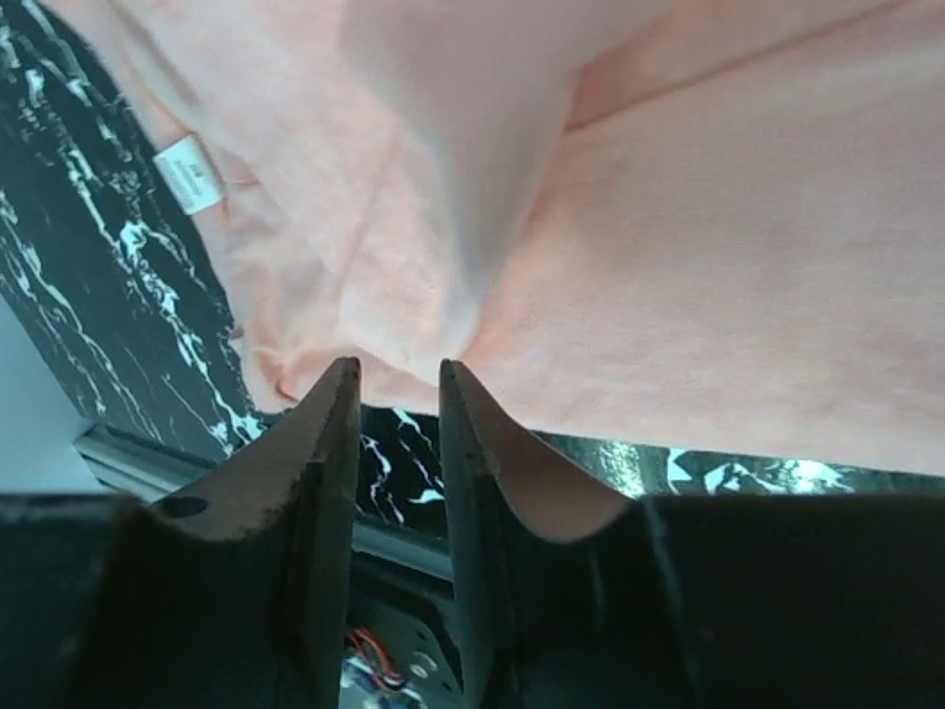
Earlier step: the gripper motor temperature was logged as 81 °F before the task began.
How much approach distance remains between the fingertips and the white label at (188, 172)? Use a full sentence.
The fingertips would come level with the white label at (188, 172) after a forward move of 0.118 meters.
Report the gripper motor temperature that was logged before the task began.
The logged gripper motor temperature was 81 °F.
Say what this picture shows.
A dark two-fingered gripper is positioned at the edge of a pink piece of fabric with a small white tag, spread over a black and white marbled surface.
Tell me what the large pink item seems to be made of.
Soft, thin fabric
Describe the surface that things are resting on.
A black marble-patterned surface with white veins
